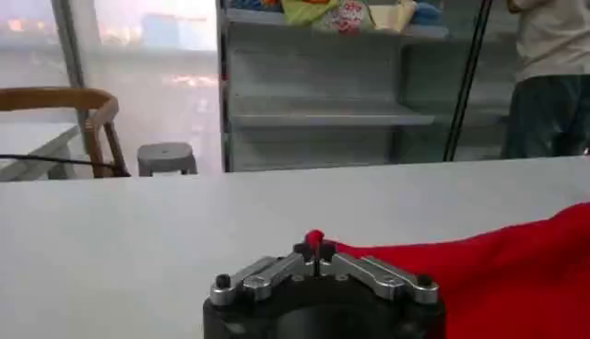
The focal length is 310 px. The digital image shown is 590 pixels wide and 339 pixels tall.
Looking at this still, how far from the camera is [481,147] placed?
5.057 feet

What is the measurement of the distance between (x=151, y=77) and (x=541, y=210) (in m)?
1.680

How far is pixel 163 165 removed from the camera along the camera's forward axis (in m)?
1.382

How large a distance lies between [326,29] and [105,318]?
1.106 m

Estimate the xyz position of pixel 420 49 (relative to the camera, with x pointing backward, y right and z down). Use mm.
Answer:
(-1460, 603, -599)

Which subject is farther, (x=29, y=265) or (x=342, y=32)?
(x=342, y=32)

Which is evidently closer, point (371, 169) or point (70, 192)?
point (70, 192)

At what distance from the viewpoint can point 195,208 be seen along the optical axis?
38.5 cm

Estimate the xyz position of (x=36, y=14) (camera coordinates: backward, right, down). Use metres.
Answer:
(-1.380, -1.182, -0.724)

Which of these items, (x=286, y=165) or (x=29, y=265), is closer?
(x=29, y=265)

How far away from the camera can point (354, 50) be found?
1519mm

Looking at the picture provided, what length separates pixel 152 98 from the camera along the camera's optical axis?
1.610 metres

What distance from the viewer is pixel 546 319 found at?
0.231 m

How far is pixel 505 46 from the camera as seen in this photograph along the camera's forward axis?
1.482 meters

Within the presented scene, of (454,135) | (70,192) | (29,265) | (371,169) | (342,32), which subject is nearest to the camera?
(29,265)

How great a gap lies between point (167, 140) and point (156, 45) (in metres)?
0.493

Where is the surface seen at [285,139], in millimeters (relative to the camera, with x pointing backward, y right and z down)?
(-1588, -56, -176)

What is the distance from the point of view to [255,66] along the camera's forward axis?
1.446 metres

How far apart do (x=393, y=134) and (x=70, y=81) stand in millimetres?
1700

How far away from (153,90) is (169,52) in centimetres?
21.4

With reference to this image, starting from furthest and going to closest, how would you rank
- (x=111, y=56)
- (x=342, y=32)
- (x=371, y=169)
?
(x=111, y=56)
(x=342, y=32)
(x=371, y=169)

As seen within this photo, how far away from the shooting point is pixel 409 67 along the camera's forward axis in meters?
1.548

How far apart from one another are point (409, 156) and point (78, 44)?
1729mm
